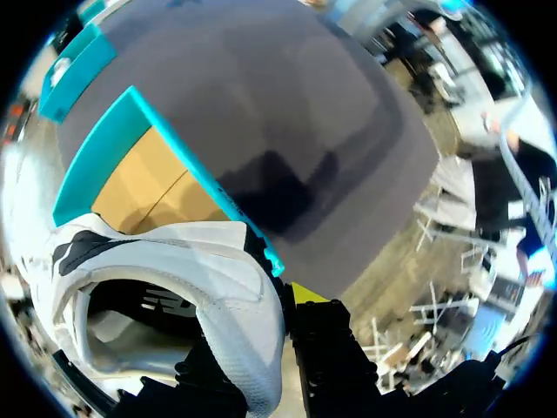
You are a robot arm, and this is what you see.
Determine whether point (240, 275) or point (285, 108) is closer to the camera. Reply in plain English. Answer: point (240, 275)
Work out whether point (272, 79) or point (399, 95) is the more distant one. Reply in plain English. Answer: That would be point (399, 95).
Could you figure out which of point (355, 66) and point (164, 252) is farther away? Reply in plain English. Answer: Point (355, 66), I'd say.
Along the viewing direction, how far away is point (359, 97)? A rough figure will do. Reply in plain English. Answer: Its depth is about 383 mm.
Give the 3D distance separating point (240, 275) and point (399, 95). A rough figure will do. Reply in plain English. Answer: That's roughly 672 mm.
